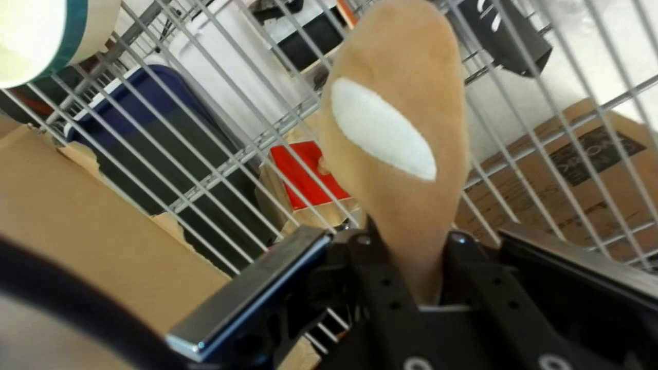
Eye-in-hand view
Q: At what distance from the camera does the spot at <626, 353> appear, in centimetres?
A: approximately 9.0 cm
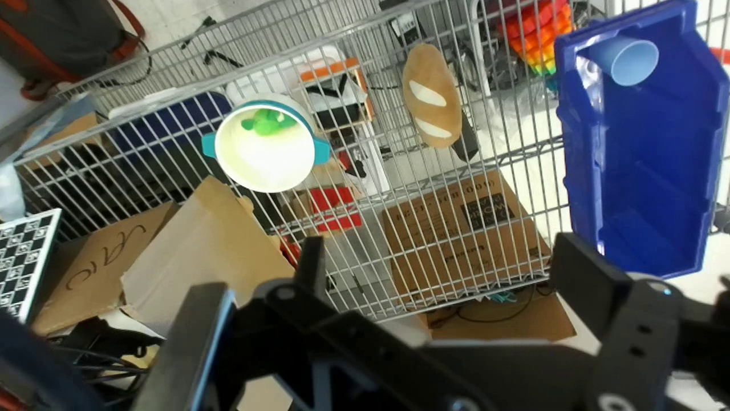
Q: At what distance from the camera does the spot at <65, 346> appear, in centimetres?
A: approximately 50.2 cm
